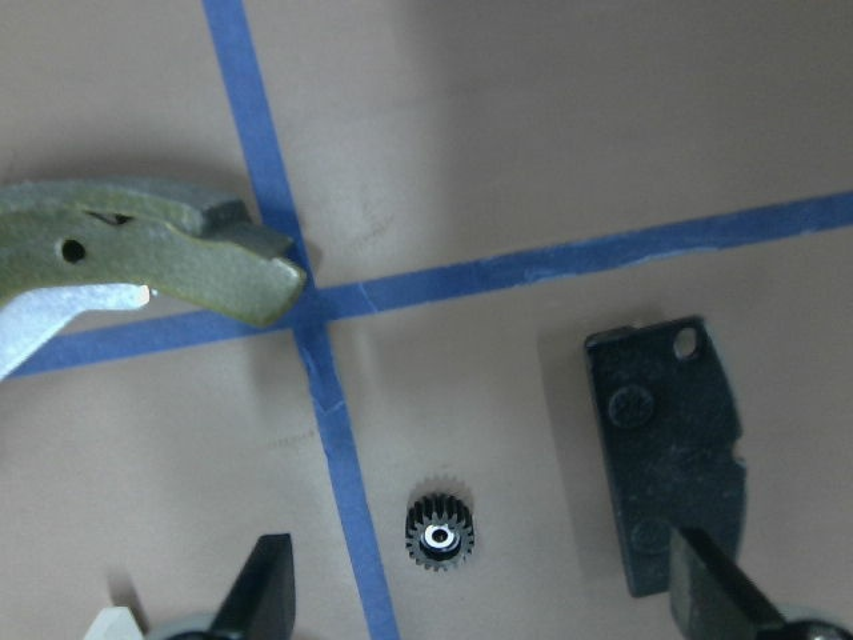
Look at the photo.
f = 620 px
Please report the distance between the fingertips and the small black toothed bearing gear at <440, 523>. 3.2 centimeters
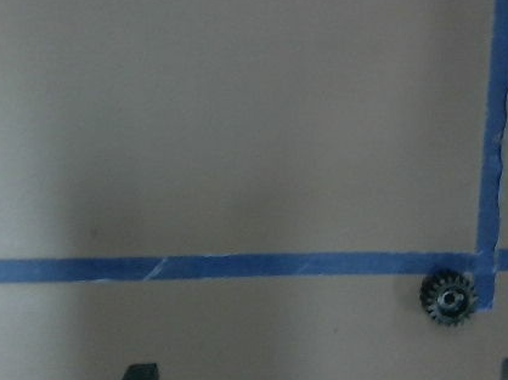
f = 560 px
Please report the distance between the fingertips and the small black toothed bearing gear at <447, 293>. 9.6 centimeters
